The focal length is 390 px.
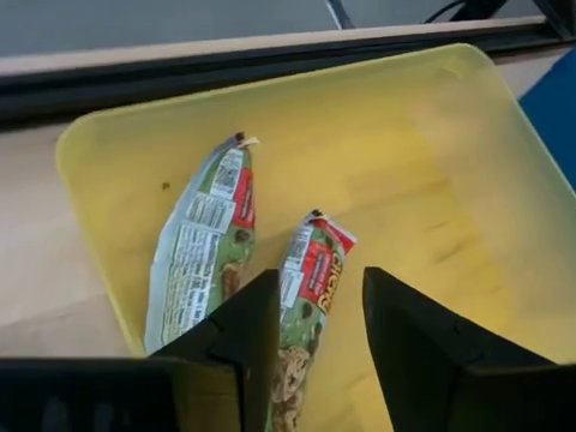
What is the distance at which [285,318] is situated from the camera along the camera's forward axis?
0.191 meters

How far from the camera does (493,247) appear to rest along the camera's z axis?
28.3 cm

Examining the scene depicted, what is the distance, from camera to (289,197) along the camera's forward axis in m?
0.242

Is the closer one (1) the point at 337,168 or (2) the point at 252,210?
(2) the point at 252,210

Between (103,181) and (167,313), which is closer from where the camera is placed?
(167,313)

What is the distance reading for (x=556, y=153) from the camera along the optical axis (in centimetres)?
32.2

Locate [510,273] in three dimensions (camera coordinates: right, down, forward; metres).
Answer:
(0.162, 0.042, 0.280)

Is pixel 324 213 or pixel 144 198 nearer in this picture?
pixel 144 198

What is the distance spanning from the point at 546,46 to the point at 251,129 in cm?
35.1

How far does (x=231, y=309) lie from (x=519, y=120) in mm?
243

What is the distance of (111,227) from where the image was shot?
0.648 ft

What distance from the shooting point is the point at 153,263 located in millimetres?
197

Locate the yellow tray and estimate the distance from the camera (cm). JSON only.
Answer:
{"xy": [479, 205], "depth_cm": 28.8}

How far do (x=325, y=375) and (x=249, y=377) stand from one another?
0.535ft

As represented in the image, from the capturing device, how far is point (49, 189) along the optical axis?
0.196 metres

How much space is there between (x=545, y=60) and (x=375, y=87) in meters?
0.258

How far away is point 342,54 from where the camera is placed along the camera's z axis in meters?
0.286

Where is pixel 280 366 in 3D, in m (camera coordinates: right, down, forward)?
(-0.004, 0.072, 0.183)
